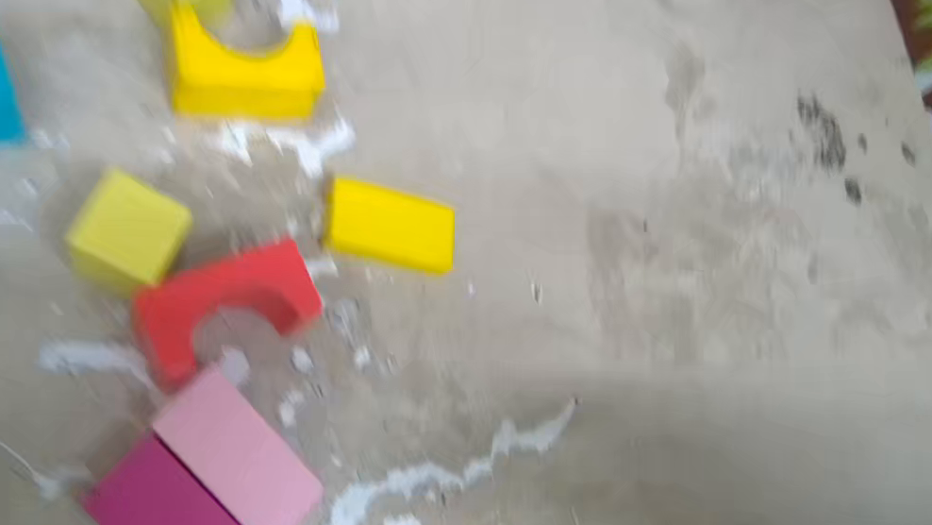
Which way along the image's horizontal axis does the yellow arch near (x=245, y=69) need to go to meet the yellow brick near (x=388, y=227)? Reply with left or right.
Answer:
right
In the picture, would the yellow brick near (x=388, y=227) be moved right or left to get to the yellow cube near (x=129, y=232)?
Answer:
left
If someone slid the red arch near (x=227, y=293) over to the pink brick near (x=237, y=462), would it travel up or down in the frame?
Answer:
down
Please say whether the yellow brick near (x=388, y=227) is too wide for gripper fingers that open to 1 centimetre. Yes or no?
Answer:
yes
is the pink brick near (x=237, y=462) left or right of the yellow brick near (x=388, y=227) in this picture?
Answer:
left
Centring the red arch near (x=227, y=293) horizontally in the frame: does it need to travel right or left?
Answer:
right
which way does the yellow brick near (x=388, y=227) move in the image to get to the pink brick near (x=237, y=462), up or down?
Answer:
down
